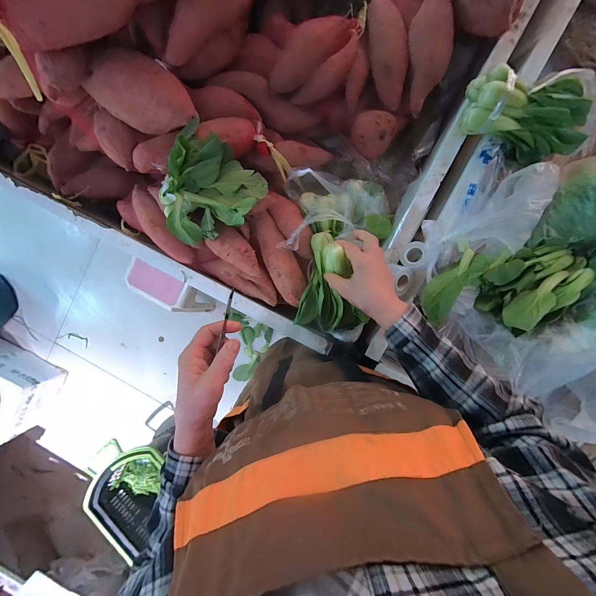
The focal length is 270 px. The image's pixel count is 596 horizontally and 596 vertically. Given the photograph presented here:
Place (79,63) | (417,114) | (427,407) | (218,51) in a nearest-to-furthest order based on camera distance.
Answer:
(427,407) < (79,63) < (218,51) < (417,114)

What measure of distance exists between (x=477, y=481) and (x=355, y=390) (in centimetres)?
13.3

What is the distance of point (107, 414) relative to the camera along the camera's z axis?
176.8 centimetres

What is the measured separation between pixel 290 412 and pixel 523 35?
744 millimetres

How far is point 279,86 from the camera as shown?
1.584ft

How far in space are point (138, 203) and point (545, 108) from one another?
0.709m

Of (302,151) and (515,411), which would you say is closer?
(515,411)

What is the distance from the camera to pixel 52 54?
0.372 metres

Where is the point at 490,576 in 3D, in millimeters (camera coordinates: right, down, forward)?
(112, 162, 155)

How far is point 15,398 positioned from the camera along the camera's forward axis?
1.307 meters

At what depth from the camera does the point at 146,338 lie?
4.987 ft

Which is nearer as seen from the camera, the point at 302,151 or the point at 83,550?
the point at 302,151

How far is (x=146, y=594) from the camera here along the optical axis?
0.206 metres

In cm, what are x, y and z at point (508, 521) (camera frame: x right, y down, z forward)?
(13.4, 14.3, 17.0)

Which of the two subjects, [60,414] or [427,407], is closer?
[427,407]

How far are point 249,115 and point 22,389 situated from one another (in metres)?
1.743

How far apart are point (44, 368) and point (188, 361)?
173.3 centimetres

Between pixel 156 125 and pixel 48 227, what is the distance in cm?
151.4

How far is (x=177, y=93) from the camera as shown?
430 millimetres

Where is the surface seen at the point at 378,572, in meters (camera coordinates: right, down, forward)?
(0.048, 0.165, 0.160)

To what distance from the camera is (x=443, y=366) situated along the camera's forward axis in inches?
13.01

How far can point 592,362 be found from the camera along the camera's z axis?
16.15 inches

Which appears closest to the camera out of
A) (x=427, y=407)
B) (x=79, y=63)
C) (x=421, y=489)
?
(x=421, y=489)
